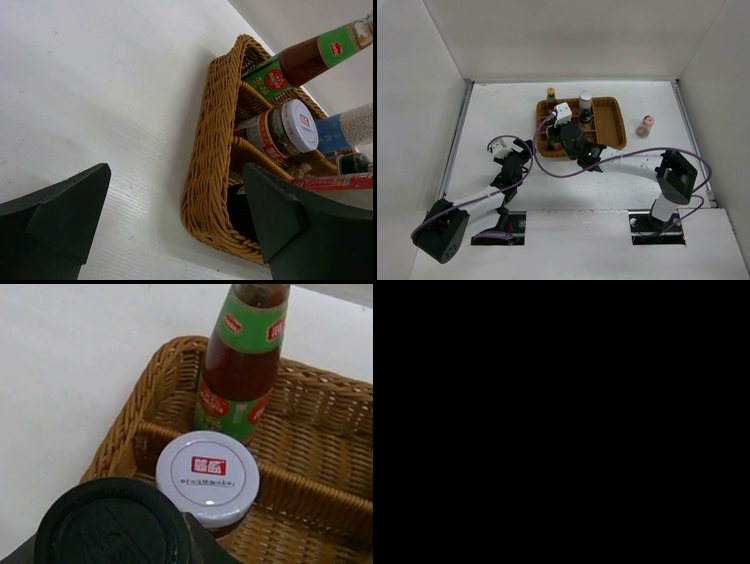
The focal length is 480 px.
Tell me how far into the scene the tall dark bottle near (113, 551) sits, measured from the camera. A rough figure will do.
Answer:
I'd say 97 mm.
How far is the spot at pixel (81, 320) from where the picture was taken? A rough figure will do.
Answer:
That's 500 mm.
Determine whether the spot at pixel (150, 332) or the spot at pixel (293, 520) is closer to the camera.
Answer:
The spot at pixel (293, 520), I think.
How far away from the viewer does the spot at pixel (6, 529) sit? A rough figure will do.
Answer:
Somewhere near 359 mm.
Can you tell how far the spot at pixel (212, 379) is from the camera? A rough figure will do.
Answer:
Approximately 329 mm.
